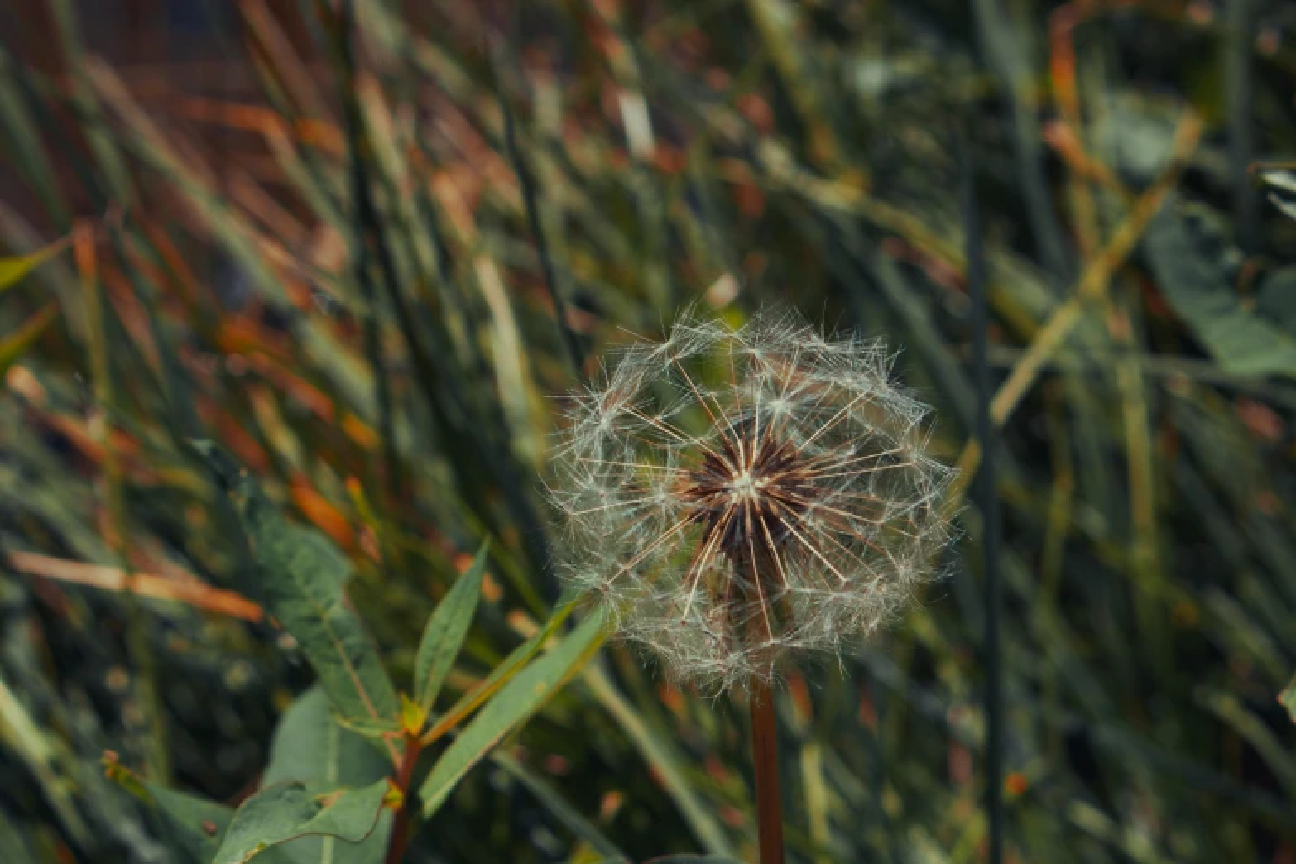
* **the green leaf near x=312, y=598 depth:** 228 mm
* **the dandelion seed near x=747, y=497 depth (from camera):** 207 mm
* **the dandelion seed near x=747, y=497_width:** 47 mm
